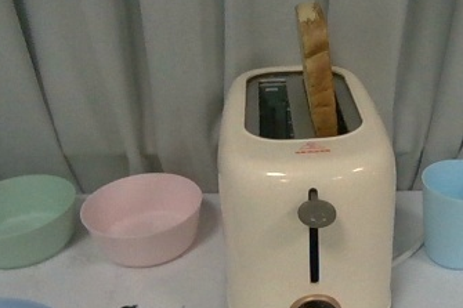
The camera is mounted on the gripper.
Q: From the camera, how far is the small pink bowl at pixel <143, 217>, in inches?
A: approximately 22.6 inches
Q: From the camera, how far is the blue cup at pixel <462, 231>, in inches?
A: approximately 18.4 inches
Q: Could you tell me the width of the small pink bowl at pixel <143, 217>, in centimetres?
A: approximately 11.1 centimetres
